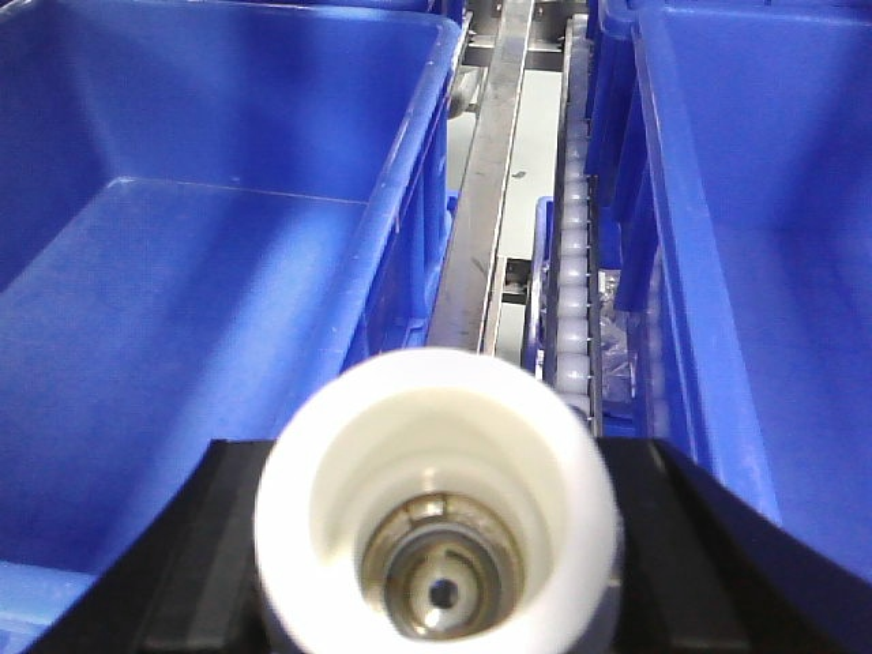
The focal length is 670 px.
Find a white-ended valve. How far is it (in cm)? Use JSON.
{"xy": [438, 511], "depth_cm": 10.3}
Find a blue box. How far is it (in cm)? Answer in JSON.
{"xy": [225, 218], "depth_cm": 58.0}
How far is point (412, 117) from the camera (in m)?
0.398
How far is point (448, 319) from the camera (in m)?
0.439
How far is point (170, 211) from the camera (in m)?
0.584
